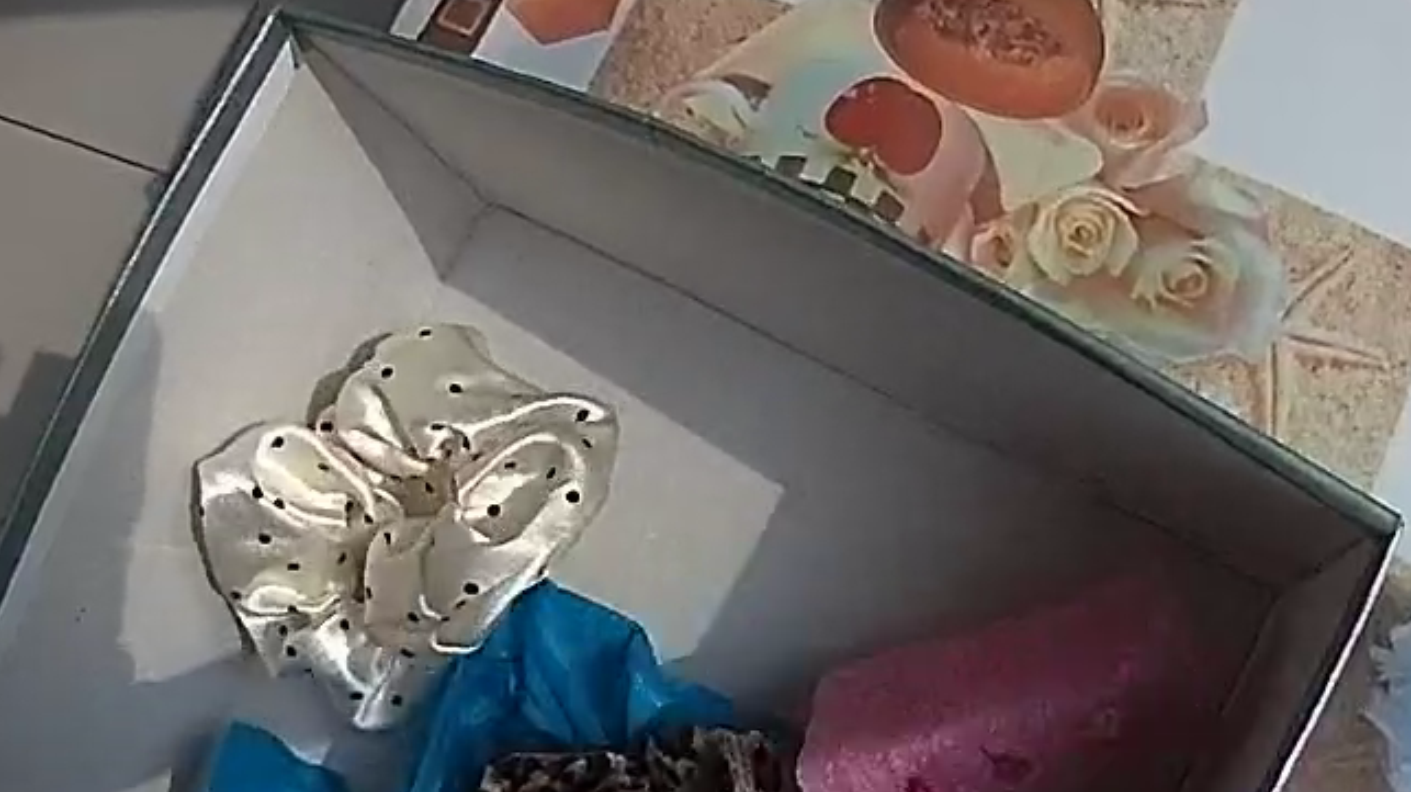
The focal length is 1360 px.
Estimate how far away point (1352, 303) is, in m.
0.267
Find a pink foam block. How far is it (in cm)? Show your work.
Pixel: (953, 736)
Edge pixels: (798, 783), (1200, 657)
Span in pixels = √((1200 − 798)² + (783 − 657)²) = 421 px
True span ≈ 7.3 cm
Depth = focal length × true span / span in pixels = 1360 × 7.3 / 421 = 23.6 cm
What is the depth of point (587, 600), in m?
0.261
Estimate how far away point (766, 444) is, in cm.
28.2
